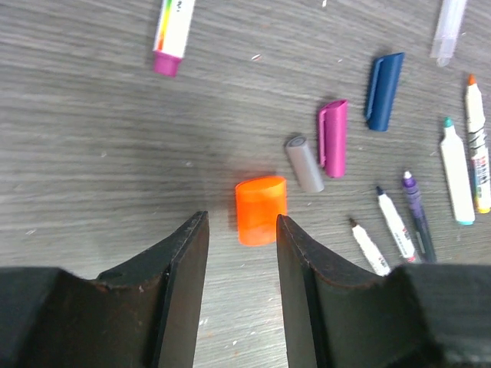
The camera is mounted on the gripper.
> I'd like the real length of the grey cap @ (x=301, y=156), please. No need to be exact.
32 mm
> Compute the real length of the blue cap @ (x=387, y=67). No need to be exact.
39 mm
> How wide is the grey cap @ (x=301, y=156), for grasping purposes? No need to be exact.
12 mm
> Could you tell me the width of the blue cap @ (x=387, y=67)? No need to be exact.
14 mm
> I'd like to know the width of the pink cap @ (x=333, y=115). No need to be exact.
14 mm
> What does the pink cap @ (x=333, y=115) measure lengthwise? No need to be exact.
41 mm
